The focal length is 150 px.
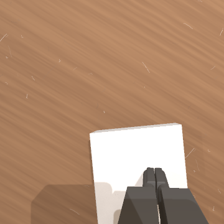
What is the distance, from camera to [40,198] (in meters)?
0.211

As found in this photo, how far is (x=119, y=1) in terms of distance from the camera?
0.628 ft

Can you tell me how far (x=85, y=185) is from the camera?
20.0 cm

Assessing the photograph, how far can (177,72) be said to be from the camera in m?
0.176

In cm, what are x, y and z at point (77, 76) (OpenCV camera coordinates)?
(-4.1, -4.6, 20.2)

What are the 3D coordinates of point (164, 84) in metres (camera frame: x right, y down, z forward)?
(0.069, -0.036, 0.179)

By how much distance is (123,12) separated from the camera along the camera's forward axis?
19.0 cm

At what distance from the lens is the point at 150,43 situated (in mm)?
183

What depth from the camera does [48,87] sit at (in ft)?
0.688

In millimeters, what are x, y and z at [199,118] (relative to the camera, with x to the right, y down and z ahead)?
(114, 8, 170)

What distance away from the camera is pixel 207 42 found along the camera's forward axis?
6.61 inches

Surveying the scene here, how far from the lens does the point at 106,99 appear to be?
195 mm
